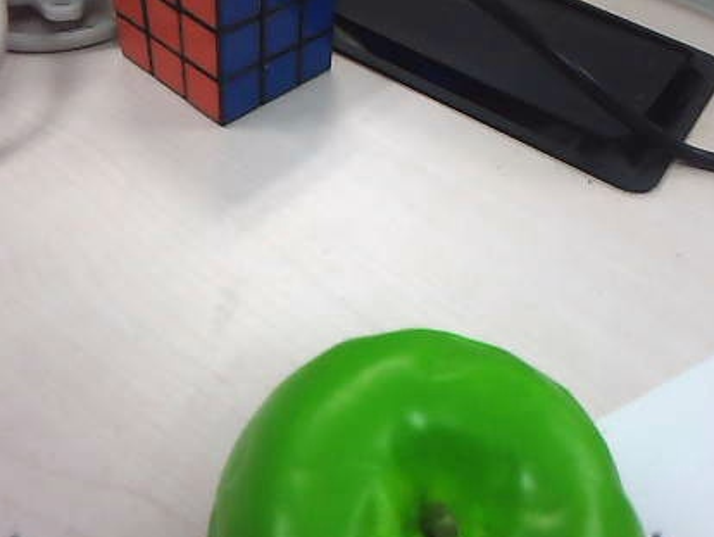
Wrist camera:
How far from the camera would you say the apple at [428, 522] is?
12.5 centimetres

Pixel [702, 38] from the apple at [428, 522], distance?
31.4 centimetres

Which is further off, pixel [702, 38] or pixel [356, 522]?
Pixel [702, 38]

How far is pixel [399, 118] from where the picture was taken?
29.5 centimetres

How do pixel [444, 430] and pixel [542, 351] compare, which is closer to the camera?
Pixel [444, 430]

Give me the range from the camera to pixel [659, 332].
23.7 centimetres

